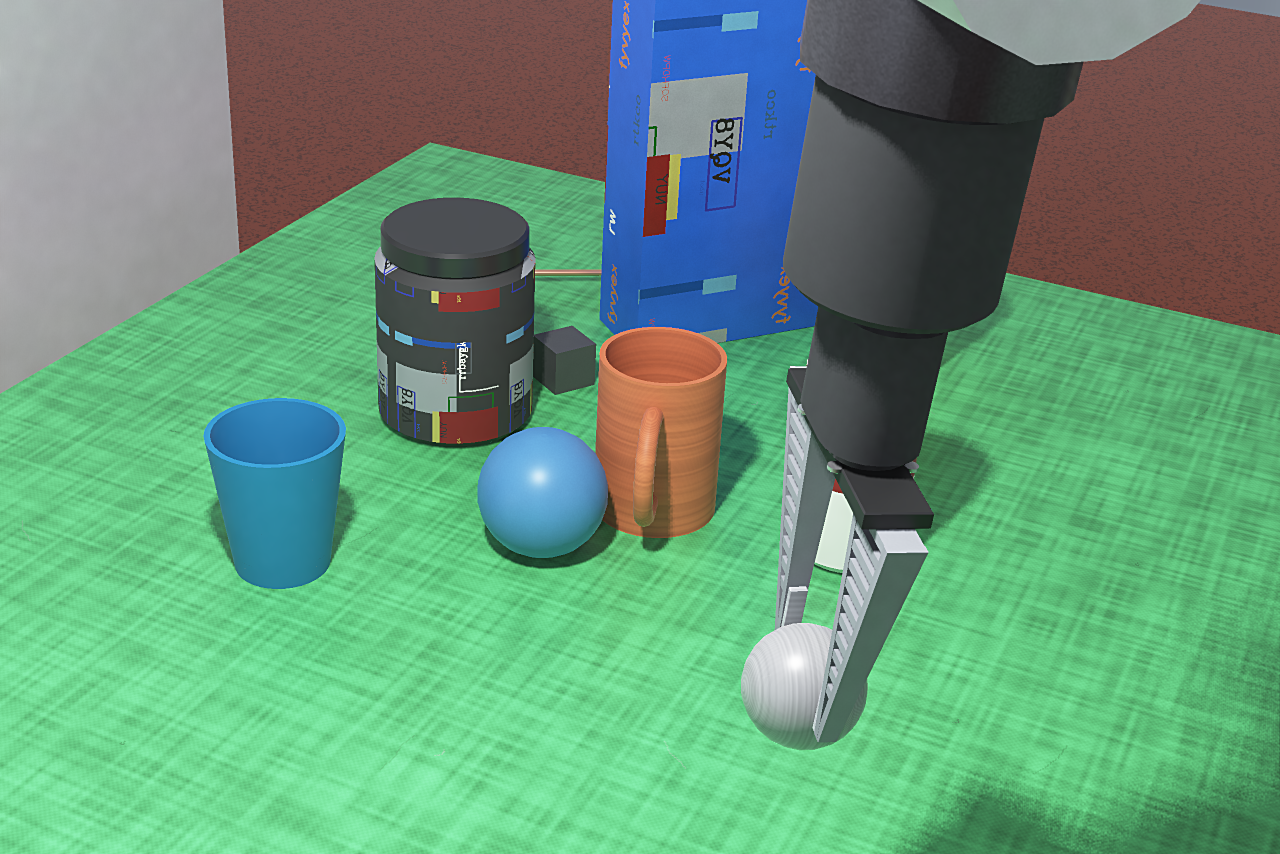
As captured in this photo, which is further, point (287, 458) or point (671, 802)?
point (287, 458)

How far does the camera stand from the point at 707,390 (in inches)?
36.06

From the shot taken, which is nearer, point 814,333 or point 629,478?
point 814,333

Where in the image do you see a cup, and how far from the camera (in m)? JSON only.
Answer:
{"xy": [278, 498], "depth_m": 0.859}

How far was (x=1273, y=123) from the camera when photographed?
432.4 centimetres

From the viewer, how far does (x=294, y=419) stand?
906mm

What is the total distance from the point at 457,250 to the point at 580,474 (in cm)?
15.3

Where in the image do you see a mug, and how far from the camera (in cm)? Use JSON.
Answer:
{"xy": [660, 429], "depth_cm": 91.7}

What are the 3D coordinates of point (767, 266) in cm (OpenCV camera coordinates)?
(8.0, -10.1, 113.7)

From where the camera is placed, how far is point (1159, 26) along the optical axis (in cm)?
45.1

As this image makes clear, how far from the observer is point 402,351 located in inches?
39.11

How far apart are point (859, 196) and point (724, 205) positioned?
61.3cm

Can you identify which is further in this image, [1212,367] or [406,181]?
[406,181]

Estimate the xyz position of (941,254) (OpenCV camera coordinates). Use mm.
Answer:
(83, -47, 495)

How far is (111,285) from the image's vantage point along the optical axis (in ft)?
4.711

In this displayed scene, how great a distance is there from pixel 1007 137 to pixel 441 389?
557 millimetres

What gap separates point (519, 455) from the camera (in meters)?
0.895

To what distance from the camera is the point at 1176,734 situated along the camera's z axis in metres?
0.828

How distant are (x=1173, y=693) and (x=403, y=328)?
442 mm
